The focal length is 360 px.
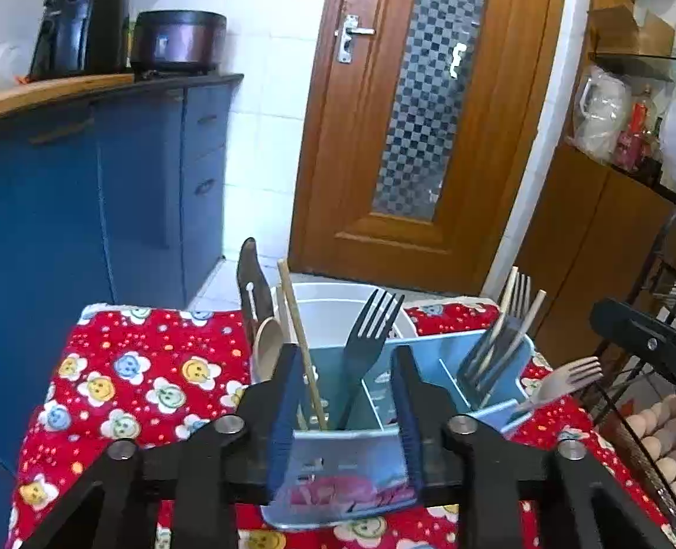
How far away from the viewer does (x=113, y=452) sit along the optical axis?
0.218 feet

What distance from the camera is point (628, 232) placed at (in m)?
0.715

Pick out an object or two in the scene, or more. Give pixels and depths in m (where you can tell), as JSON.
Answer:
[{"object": "black fork", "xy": [366, 346], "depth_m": 0.210}, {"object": "thin wooden chopstick", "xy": [301, 335]}, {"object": "blue caddy", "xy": [482, 364], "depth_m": 0.248}, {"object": "red flowered cloth", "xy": [133, 382], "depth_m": 0.309}, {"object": "wooden spoon", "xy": [266, 344], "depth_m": 0.175}, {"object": "white basket", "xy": [322, 311], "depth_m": 0.362}]

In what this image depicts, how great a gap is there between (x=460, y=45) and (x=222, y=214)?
1.133m

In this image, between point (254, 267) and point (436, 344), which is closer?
point (254, 267)

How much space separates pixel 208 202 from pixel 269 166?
27.9 centimetres

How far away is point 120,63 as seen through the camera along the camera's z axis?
0.707 metres

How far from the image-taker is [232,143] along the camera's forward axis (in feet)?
4.293

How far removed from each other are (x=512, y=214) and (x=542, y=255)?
296 mm

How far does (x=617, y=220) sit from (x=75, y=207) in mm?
1244

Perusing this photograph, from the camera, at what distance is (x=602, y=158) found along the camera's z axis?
35.23 inches

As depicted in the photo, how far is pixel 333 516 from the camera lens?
222 mm

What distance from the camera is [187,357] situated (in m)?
0.349

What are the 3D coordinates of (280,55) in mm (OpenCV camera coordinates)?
(-214, -777, 1129)

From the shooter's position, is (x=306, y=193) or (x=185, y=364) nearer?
(x=185, y=364)

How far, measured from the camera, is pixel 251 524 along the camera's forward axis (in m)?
0.222

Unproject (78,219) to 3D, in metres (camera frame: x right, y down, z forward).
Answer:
(-0.481, -0.097, 0.548)
